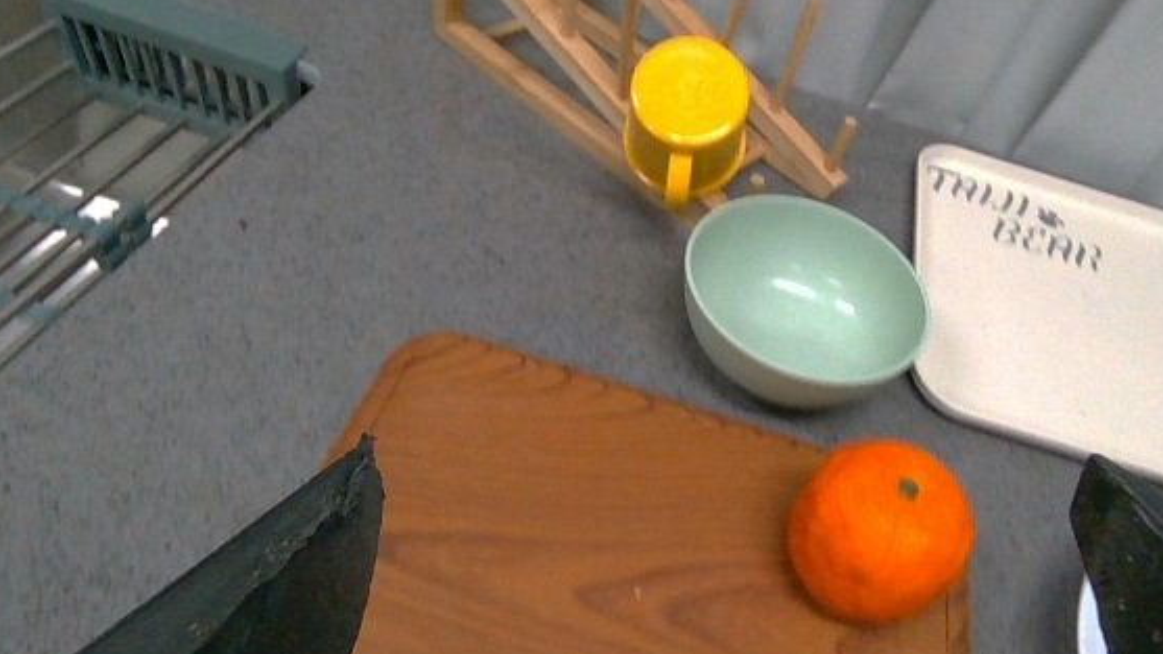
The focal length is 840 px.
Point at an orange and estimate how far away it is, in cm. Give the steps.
Location: (880, 521)
Opposite edges: (812, 598), (944, 466)
Size in the image = sqrt((944 - 812)^2 + (598 - 466)^2) = 187 px
Actual size: about 7.8 cm
Distance from the camera = focal length * actual size / size in the image = 840 * 7.8 / 187 = 35.0 cm
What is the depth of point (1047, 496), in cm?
45.3
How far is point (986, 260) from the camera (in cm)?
58.6
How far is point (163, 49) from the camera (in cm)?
60.0
